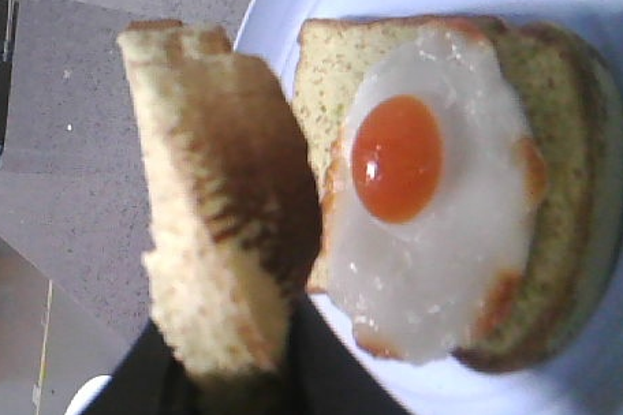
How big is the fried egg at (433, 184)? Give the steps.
True span ~ 10.0 cm
Edges: (399, 358), (465, 29)
Apparent span = sqrt((465 - 399)**2 + (358 - 29)**2) = 336 px
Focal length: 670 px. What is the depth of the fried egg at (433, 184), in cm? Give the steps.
Distance = focal length * true span / apparent span = 670 * 10.0 / 336 = 19.9 cm
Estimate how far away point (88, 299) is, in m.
0.54
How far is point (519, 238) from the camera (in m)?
0.18
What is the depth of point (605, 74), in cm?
18.3
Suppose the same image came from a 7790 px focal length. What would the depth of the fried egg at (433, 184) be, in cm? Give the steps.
Distance = focal length * true span / apparent span = 7790 * 10.0 / 336 = 231.8 cm
